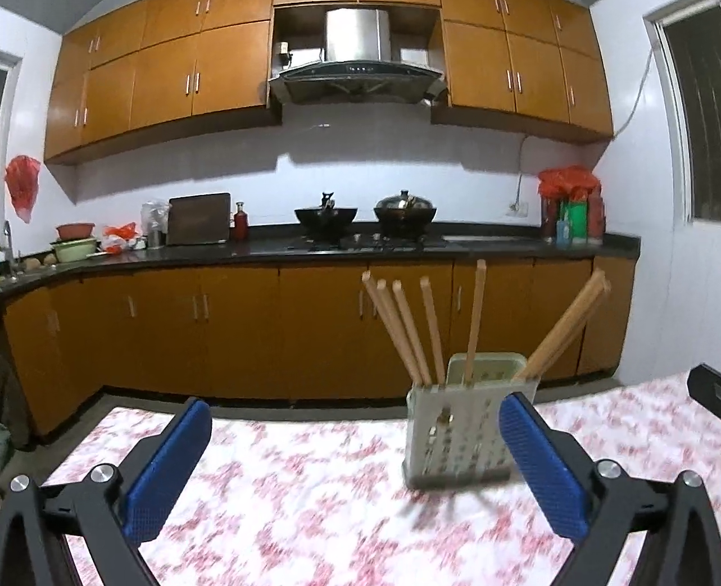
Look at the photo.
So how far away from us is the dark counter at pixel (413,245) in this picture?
Approximately 158 cm.
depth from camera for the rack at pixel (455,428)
Depth: 33 cm.
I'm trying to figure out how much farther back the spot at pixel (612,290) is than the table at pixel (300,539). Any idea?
My estimate is 127 cm.
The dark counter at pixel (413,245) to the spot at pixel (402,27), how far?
About 139 cm apart.
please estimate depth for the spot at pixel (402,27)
Looks like 164 cm.
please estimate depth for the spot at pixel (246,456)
It's 40 cm away.
